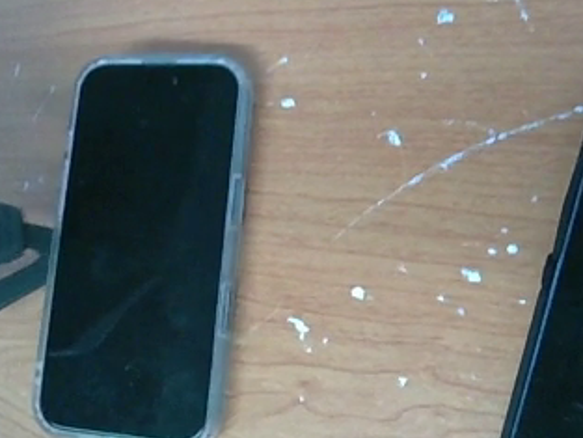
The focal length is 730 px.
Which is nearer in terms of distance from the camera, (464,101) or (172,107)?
(464,101)

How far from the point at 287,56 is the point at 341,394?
5.12 inches

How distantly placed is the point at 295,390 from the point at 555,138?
0.124 metres

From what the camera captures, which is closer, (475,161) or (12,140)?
(475,161)

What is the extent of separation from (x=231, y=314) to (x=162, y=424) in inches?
1.89

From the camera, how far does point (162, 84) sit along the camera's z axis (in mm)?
296

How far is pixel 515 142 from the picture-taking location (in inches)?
9.19

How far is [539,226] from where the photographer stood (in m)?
0.225

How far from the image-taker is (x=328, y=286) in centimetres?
26.0

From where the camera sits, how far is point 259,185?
0.283 metres

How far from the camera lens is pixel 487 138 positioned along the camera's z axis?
239 mm

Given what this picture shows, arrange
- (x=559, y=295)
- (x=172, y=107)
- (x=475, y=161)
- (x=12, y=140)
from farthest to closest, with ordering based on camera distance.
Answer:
(x=12, y=140) → (x=172, y=107) → (x=475, y=161) → (x=559, y=295)

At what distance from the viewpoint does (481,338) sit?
0.229 meters

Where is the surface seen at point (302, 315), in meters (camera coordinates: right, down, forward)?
(0.004, 0.035, 0.263)

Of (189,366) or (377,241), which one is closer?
(377,241)

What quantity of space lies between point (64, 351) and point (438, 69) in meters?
0.183

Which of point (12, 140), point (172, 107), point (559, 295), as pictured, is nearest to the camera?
point (559, 295)

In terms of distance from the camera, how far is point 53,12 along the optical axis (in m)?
0.367

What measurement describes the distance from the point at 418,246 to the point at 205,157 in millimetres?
91

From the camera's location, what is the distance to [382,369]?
0.802 ft

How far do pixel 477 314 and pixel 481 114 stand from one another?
0.217 ft

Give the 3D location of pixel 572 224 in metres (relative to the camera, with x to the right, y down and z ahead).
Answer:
(0.082, 0.002, 0.209)

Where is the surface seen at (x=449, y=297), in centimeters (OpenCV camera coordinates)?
(5.2, 2.5, 23.6)
